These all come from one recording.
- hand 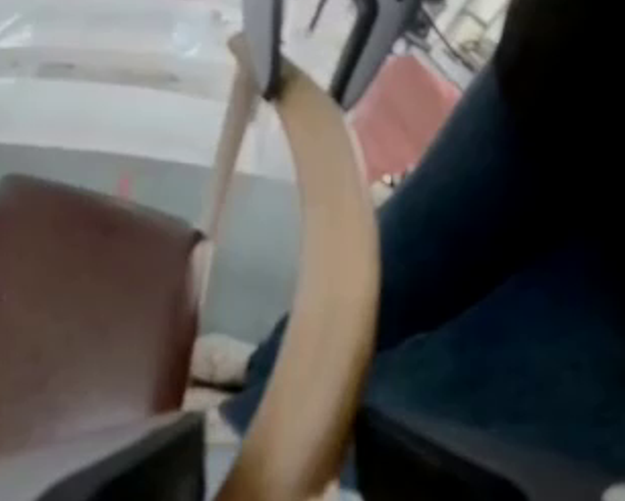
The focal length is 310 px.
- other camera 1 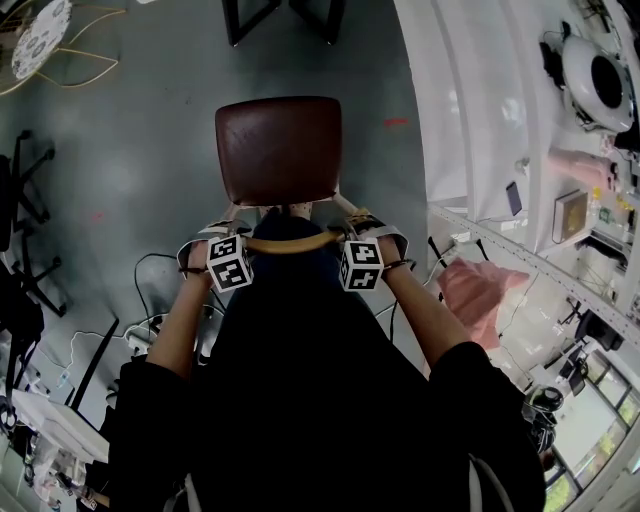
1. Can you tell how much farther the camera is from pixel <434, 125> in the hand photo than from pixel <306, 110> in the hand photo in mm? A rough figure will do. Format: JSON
{"value_mm": 828}
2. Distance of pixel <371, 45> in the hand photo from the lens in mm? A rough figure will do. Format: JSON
{"value_mm": 166}
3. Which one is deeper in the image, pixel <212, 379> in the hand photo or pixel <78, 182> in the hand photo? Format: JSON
{"value": "pixel <78, 182> in the hand photo"}
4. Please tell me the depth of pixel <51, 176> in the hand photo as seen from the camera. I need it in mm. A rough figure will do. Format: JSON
{"value_mm": 764}
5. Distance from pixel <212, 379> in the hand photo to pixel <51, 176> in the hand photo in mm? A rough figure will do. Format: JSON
{"value_mm": 819}
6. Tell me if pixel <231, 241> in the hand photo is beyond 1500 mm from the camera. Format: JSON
{"value": false}
